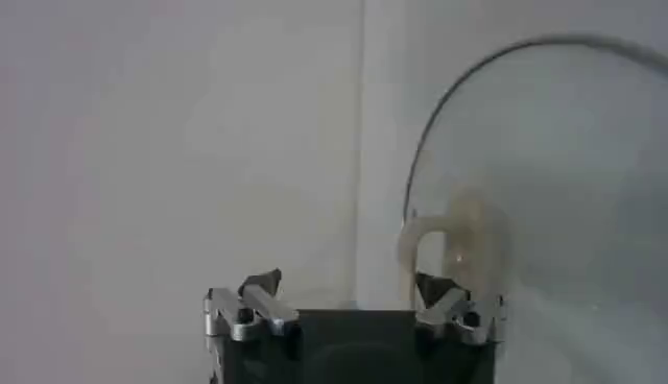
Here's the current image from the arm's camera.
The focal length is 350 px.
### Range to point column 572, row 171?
Approximately 179mm.

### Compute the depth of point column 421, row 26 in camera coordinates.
Estimated at 329mm.

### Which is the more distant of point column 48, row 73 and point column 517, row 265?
Point column 48, row 73, I'd say.

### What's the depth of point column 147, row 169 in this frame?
485mm from the camera.

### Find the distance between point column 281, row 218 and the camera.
Looks like 542mm.

